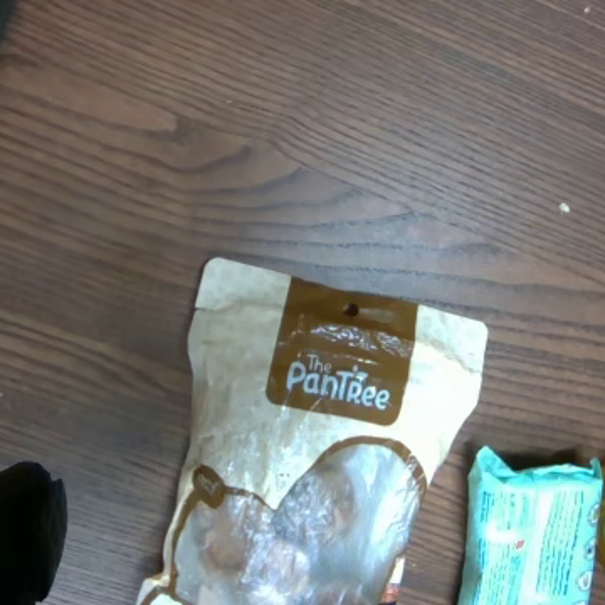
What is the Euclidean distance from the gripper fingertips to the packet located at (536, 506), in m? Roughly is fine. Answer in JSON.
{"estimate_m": 0.24}
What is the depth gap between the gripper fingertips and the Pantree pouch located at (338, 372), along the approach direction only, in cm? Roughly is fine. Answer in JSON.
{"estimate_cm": 16}
